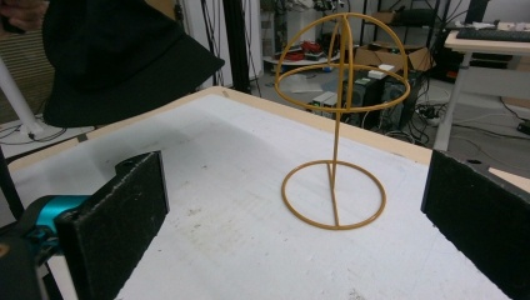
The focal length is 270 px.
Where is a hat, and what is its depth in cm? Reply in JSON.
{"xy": [129, 63], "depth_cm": 35.7}
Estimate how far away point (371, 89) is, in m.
1.646
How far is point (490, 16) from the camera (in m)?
2.449
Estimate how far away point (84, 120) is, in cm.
34.6
